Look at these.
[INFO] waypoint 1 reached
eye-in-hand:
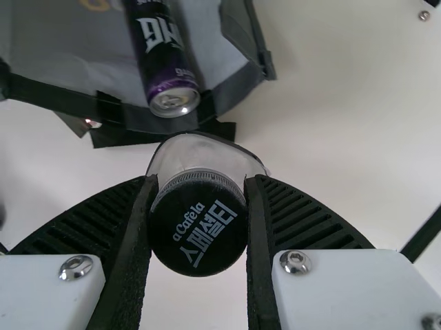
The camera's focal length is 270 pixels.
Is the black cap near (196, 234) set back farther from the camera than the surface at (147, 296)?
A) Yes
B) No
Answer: B
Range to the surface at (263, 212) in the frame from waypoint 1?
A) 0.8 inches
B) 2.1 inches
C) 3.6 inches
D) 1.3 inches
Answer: C
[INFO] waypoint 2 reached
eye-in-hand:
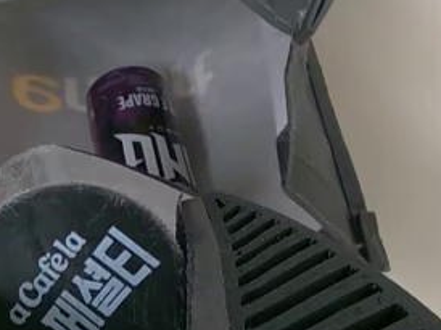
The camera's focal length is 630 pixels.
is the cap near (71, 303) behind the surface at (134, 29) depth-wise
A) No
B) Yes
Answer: A
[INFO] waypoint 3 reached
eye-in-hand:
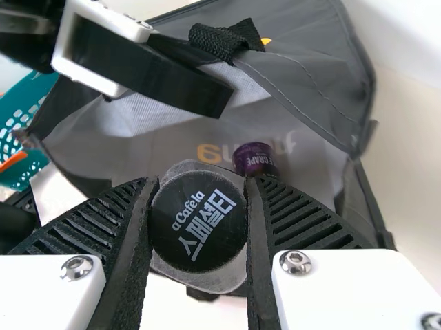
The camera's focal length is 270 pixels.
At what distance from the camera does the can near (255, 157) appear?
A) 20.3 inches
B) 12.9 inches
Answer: B
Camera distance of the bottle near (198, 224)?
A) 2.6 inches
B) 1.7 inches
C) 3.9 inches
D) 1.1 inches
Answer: C
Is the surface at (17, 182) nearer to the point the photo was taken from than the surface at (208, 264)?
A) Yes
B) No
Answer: B
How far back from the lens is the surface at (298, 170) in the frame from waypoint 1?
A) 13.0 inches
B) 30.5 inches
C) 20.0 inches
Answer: A
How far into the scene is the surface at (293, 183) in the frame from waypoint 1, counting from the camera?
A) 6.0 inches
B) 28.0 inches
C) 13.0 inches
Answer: C
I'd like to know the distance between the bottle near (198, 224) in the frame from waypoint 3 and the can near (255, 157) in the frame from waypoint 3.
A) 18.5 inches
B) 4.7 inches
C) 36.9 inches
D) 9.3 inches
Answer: D
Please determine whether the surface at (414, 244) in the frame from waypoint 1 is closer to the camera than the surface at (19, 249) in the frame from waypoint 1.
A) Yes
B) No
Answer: B
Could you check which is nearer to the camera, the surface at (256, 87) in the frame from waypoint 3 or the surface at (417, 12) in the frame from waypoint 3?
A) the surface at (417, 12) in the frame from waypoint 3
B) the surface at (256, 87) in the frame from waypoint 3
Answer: B
